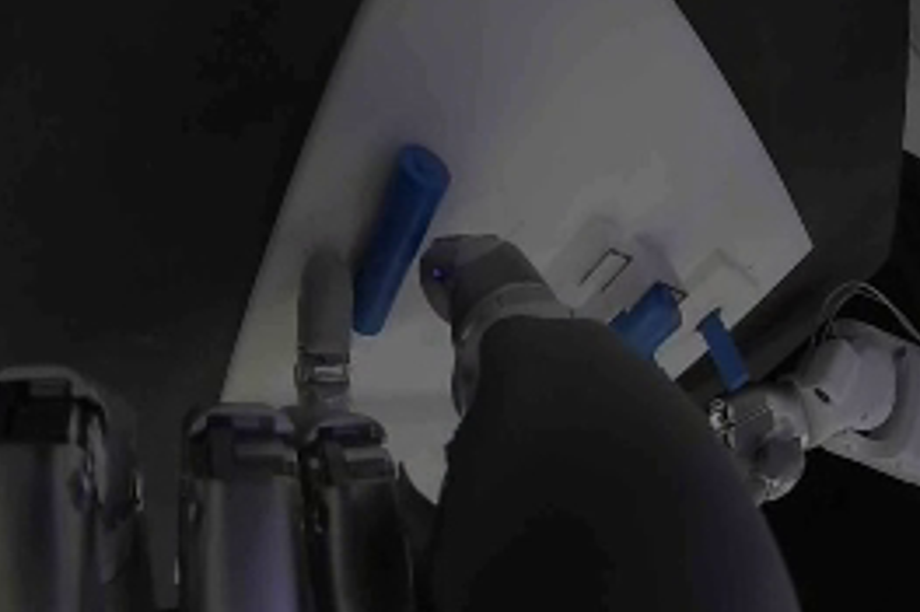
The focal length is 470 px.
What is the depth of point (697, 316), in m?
0.296
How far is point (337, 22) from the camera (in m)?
0.096
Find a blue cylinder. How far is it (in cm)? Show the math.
Position in the image: (418, 183)
Edges: (363, 334), (430, 150)
Size in the image = √((430 − 363)² + (334 − 150)²) = 196 px
True size ≈ 5.2 cm
Distance = focal length × true size / size in the image = 470 × 5.2 / 196 = 12.5 cm
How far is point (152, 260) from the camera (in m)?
0.127
